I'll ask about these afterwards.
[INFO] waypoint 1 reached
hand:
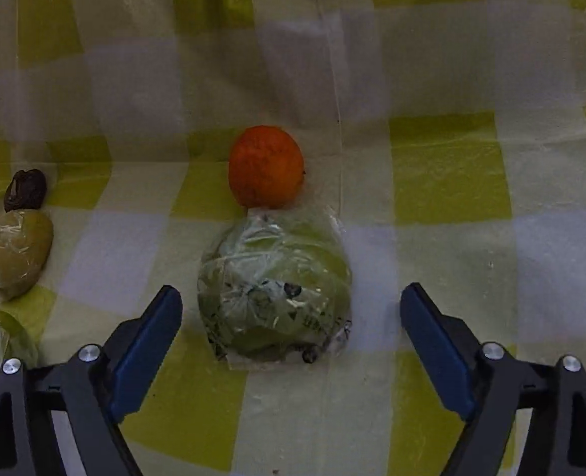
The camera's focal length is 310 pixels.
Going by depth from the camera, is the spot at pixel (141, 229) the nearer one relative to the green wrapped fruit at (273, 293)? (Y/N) N
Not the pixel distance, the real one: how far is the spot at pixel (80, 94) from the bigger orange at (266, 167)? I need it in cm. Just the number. 12.6
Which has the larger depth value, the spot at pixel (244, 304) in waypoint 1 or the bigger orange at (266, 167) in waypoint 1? bigger orange at (266, 167) in waypoint 1
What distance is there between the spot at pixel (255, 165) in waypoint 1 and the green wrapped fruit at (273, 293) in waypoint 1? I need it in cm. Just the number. 5.7
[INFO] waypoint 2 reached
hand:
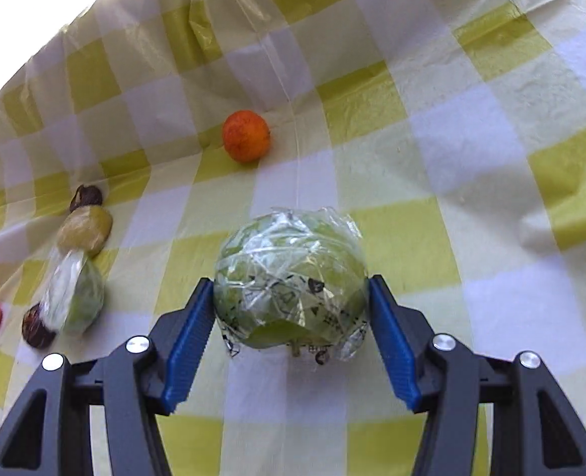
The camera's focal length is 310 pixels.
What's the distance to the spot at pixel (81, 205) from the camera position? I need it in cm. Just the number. 24.9
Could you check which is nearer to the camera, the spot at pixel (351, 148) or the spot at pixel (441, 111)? spot at pixel (441, 111)
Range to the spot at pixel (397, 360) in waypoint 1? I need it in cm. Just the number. 11.0
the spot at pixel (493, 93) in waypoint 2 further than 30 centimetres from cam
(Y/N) N
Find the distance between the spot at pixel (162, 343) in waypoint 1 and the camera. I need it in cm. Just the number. 9.3
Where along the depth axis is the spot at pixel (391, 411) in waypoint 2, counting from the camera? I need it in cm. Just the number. 10.8
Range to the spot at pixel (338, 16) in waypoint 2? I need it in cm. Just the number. 18.3
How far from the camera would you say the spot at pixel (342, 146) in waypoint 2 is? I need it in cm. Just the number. 20.3
